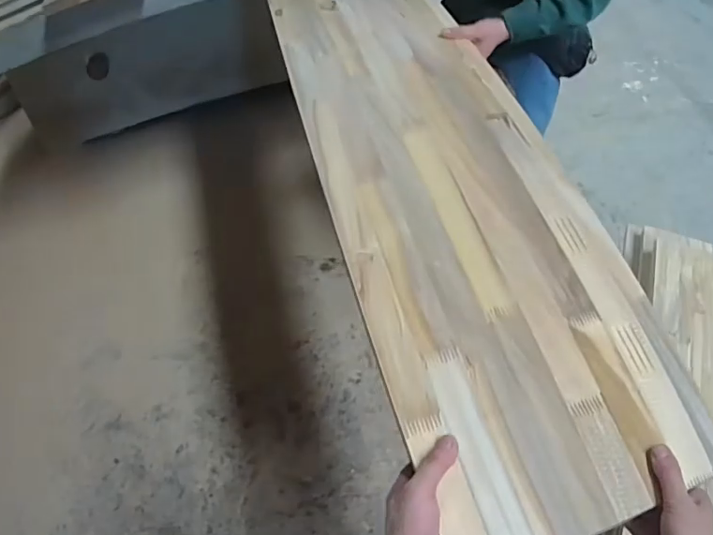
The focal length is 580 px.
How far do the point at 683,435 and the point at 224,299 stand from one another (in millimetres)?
1653

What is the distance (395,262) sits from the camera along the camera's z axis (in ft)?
2.066

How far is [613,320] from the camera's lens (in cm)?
55.8

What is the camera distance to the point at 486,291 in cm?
59.5

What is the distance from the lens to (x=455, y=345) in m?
0.559

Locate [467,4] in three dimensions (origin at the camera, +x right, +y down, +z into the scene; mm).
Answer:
(209, -531, 1051)

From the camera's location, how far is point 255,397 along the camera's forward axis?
5.651 feet

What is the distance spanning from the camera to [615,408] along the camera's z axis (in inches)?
19.63

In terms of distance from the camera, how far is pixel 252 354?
1.801m

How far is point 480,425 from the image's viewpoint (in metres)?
0.506

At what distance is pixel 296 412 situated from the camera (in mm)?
1665

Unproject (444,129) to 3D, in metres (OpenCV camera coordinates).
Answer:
(0.117, -0.189, 0.759)

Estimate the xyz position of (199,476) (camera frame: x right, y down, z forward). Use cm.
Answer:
(-47.5, 60.2, 156.5)
